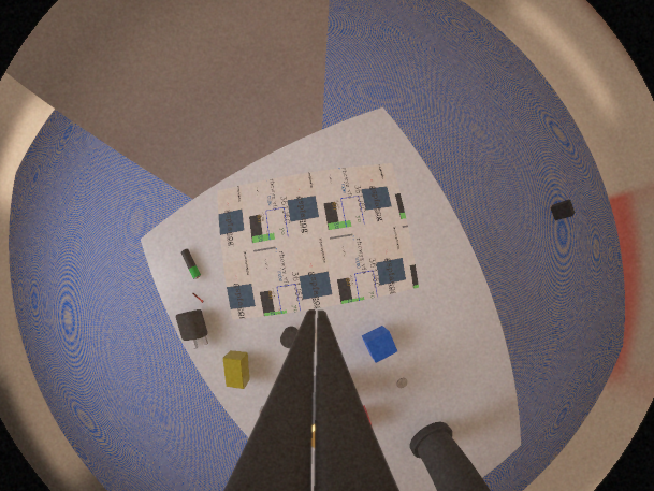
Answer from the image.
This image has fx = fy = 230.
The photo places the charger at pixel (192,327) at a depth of 279 mm.
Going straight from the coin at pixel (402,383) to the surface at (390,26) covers 2672 mm.
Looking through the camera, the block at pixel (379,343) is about 288 mm away.
